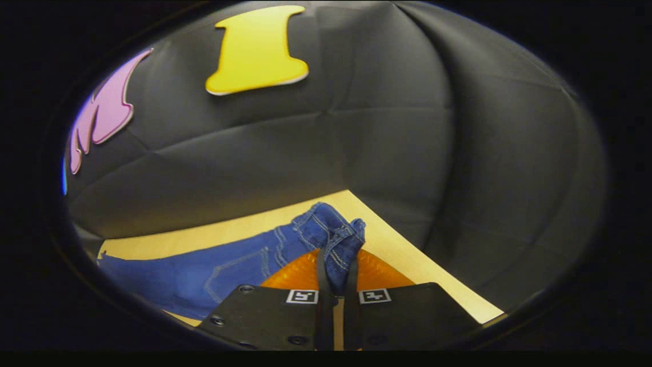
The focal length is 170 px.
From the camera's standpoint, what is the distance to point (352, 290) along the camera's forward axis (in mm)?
75

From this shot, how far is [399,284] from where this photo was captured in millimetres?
75

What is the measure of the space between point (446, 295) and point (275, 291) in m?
0.087

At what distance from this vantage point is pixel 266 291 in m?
0.067

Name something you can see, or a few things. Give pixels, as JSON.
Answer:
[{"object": "bunched waist", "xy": [334, 235]}]

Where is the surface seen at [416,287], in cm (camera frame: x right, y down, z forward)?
(4.6, 6.1, 6.4)

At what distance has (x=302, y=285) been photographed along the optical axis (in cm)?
8.1

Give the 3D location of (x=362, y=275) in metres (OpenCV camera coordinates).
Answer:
(0.022, 0.066, 0.092)

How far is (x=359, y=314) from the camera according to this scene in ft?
0.165

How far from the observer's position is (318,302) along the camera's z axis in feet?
0.202

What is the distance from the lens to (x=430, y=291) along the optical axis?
5.6 centimetres

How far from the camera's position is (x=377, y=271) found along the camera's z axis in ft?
0.311
